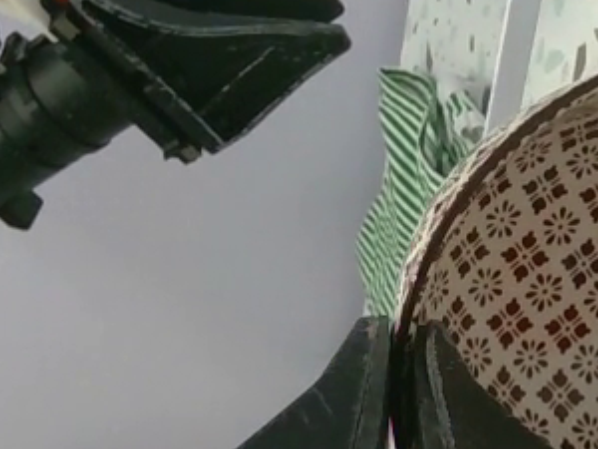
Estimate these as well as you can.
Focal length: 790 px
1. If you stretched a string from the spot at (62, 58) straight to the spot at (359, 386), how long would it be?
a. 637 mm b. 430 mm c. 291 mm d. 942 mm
c.
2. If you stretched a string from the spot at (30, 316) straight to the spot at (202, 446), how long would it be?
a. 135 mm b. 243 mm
b.
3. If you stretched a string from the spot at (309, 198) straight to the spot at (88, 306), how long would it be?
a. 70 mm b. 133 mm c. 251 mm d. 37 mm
c.
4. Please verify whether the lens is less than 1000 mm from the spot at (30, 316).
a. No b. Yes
b.
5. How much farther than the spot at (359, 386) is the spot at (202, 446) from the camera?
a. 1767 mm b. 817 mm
b.
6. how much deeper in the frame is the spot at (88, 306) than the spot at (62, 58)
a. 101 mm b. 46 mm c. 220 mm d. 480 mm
d.
